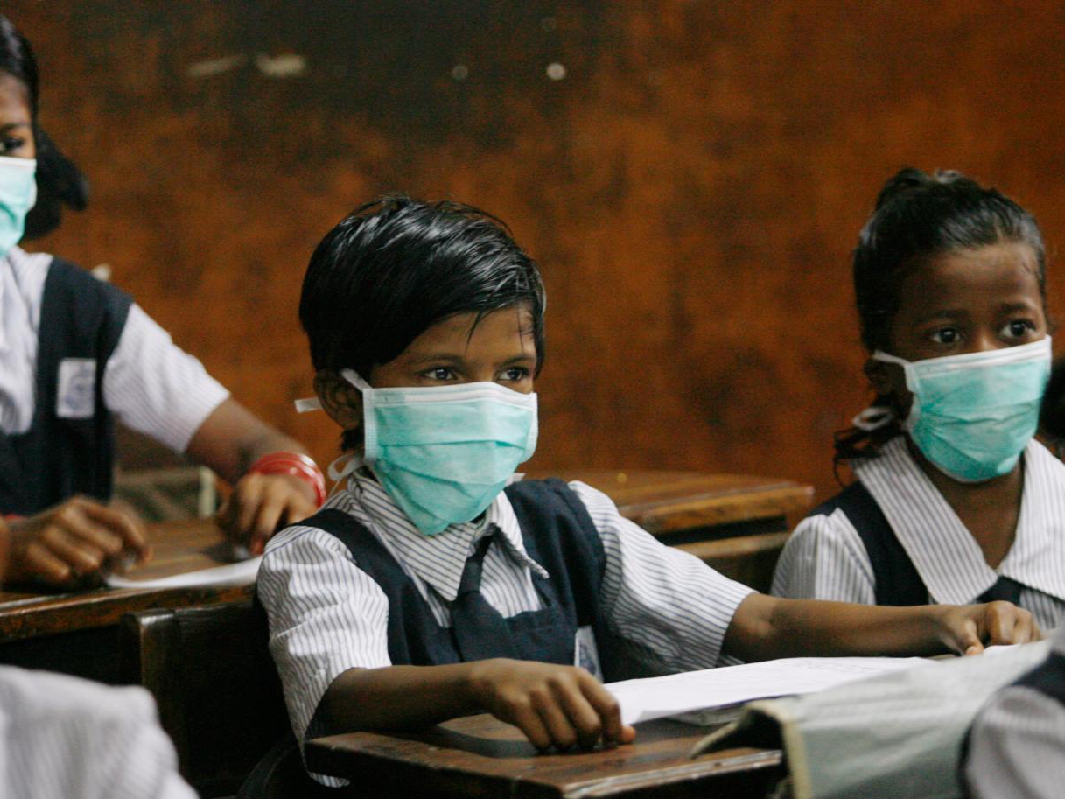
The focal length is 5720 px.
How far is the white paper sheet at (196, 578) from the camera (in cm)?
470.5
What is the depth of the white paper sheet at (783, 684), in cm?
431.8
